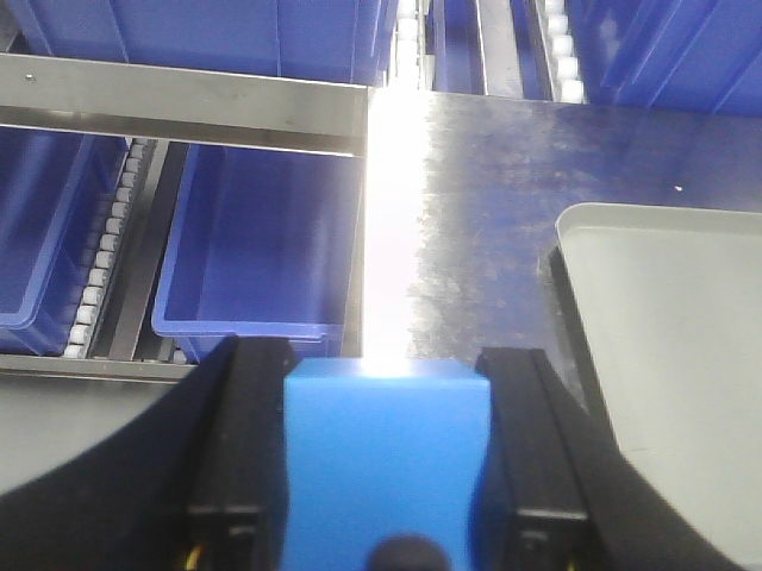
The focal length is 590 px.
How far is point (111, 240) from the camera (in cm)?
112.8
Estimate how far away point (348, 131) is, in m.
0.60
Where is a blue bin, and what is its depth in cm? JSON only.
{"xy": [60, 244], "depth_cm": 90.0}
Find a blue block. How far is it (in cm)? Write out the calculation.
Pixel: (387, 445)
Edges: (384, 538), (386, 368)
Size in pixels = √((386 − 384)² + (538 − 368)²) = 170 px
True size ≈ 2.4 cm
Distance from the camera = focal length × true size / size in pixels = 590 × 2.4 / 170 = 8.3 cm
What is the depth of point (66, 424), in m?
1.06
